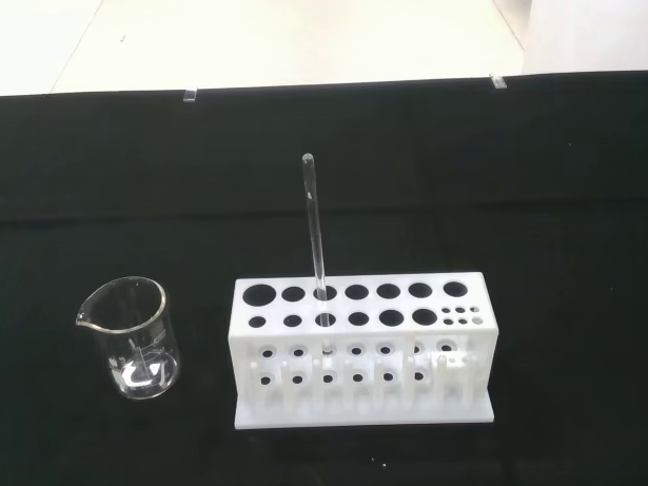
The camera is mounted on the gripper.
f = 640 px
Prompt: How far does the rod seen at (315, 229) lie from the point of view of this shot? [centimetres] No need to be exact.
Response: 51 centimetres.

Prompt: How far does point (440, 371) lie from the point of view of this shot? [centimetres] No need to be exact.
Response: 55 centimetres.

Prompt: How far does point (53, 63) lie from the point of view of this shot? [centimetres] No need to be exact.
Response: 266 centimetres.

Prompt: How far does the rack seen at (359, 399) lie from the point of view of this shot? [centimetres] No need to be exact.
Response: 59 centimetres.

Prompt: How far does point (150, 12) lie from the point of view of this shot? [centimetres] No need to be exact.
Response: 305 centimetres.

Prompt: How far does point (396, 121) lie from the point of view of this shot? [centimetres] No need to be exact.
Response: 97 centimetres.

